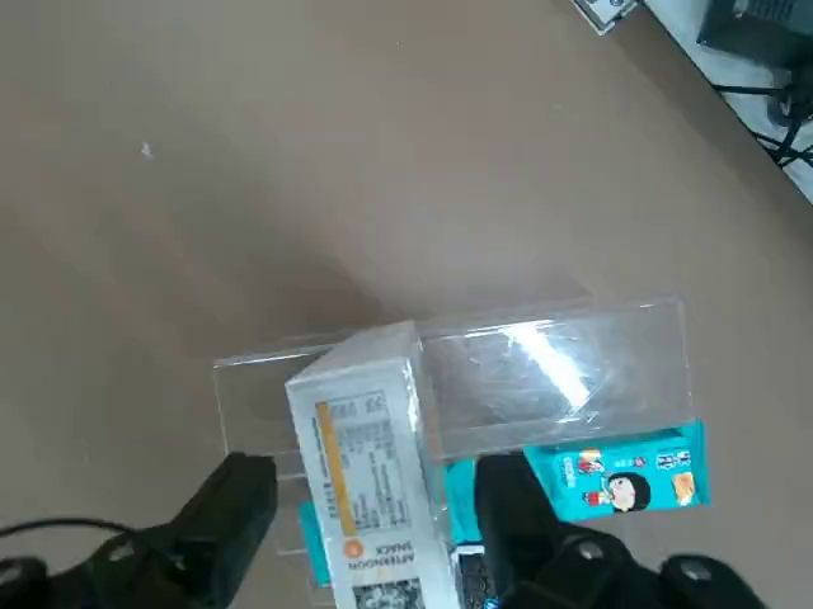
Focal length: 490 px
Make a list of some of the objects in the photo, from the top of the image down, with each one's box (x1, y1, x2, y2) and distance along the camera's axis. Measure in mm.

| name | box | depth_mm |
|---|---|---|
| clear plastic box | [213, 299, 696, 556] | 303 |
| teal snack packet | [525, 421, 710, 521] | 322 |
| teal snack packet | [446, 459, 481, 547] | 334 |
| teal snack packet | [299, 501, 330, 587] | 335 |

